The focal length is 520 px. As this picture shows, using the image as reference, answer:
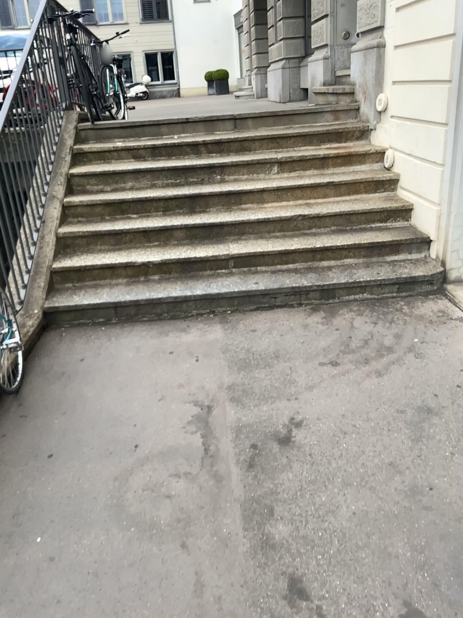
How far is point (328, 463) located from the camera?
2.15m

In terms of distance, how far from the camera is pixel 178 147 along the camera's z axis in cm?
487

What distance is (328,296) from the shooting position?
3709 millimetres

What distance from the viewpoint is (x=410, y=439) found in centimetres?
226

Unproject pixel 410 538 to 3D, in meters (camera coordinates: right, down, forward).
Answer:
(0.62, 0.81, 1.78)

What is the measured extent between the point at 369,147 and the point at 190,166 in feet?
5.29

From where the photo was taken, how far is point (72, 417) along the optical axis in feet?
8.44

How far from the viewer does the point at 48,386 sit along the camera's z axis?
2.87 m

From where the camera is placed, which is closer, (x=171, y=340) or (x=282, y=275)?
(x=171, y=340)

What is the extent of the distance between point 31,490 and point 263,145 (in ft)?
12.1

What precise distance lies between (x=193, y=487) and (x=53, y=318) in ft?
6.76

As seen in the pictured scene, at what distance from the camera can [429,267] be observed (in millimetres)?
3656

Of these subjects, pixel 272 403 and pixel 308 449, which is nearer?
pixel 308 449

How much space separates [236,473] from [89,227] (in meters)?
2.63

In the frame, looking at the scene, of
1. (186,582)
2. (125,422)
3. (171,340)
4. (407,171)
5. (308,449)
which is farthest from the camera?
(407,171)

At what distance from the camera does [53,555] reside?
181 cm

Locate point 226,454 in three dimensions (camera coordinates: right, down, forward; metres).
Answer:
(-0.02, 0.66, 2.25)

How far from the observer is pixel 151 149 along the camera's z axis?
4.88m

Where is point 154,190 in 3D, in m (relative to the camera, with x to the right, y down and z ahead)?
(-0.66, -0.96, 4.47)

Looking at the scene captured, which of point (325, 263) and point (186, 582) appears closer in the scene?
point (186, 582)

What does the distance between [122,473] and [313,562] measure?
0.87 m

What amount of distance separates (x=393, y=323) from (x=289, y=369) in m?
0.85

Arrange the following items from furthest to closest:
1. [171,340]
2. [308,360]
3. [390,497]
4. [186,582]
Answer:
[171,340] → [308,360] → [390,497] → [186,582]
